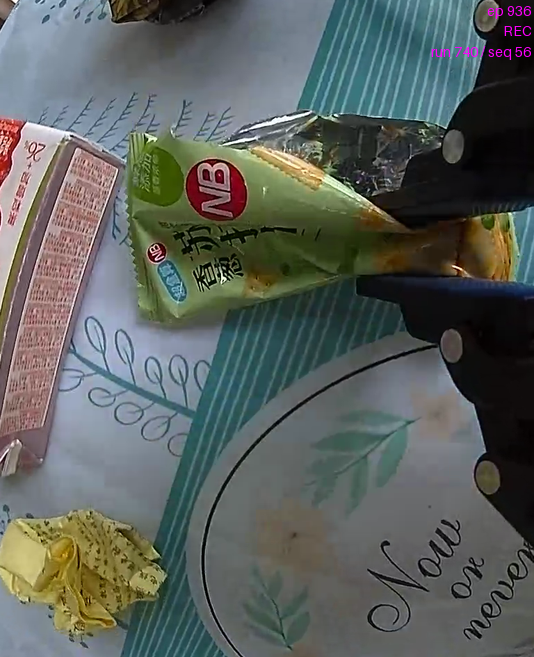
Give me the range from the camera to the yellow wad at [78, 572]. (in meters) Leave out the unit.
0.135

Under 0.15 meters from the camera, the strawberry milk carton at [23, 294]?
yep

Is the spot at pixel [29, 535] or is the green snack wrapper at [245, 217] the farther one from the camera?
spot at pixel [29, 535]

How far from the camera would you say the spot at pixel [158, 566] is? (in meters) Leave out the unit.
0.143

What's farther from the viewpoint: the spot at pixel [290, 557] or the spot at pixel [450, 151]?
spot at pixel [290, 557]

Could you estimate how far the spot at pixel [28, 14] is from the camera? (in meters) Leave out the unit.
0.161

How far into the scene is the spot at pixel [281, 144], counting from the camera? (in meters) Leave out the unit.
0.114

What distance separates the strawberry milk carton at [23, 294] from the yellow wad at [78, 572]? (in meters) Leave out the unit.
0.108

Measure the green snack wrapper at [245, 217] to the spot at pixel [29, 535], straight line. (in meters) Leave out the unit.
0.141

